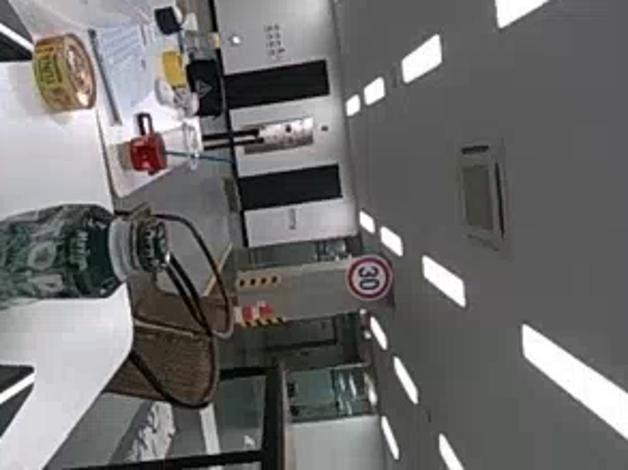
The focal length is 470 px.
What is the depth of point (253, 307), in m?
5.82
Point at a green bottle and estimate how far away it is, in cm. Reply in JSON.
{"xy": [61, 252], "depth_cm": 29.3}
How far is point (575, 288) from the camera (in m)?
2.83
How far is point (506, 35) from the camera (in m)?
3.24
